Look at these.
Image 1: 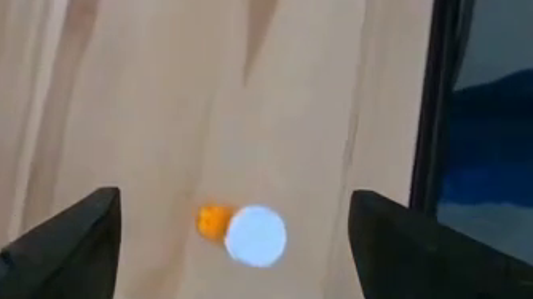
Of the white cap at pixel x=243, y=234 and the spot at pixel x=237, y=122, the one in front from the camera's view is the white cap at pixel x=243, y=234.
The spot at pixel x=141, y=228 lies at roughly 0.284 meters from the camera.
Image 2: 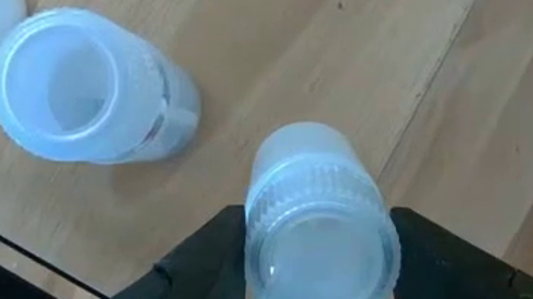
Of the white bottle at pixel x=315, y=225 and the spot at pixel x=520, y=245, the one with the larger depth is the spot at pixel x=520, y=245.
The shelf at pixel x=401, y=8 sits 0.156 meters from the camera.
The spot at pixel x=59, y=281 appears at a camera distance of 0.166 meters.
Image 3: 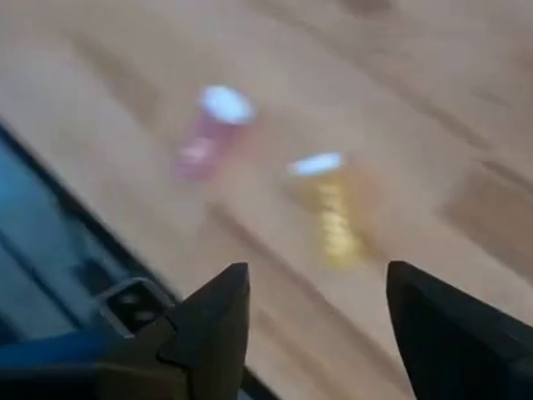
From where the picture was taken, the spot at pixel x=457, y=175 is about 0.204 meters away.
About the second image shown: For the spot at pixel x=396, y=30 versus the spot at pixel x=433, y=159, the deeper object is the spot at pixel x=433, y=159.
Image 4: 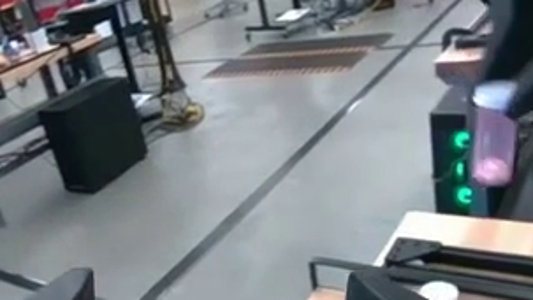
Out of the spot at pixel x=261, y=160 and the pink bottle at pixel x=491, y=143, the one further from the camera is the spot at pixel x=261, y=160.
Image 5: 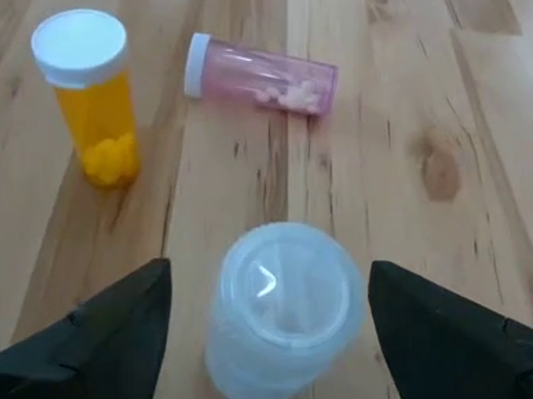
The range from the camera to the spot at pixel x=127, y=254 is 0.157 meters.
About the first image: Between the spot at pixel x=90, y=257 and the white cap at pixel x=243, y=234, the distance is 0.162 meters.
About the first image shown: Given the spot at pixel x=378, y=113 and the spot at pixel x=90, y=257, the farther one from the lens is the spot at pixel x=378, y=113.
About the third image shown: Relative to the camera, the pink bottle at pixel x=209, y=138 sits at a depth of 0.277 meters.
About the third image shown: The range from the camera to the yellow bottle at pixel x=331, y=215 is 0.243 meters.
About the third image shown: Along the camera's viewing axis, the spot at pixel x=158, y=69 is 0.287 meters out.
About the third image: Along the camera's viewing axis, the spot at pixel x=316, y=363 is 0.273 meters out.
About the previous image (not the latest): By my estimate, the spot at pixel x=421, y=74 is 4.324 meters from the camera.
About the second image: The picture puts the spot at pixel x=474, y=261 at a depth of 0.077 meters.
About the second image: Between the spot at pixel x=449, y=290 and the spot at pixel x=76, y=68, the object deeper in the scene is the spot at pixel x=76, y=68.
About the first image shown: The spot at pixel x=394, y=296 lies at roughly 0.092 meters from the camera.
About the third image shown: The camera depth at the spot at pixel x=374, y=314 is 0.244 meters.
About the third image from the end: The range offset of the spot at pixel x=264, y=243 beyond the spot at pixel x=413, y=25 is 0.073 meters.
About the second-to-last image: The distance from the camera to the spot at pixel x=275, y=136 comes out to 3.807 meters.
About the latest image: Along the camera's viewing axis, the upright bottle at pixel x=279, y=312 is 0.097 meters out.
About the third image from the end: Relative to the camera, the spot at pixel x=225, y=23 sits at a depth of 0.251 meters.
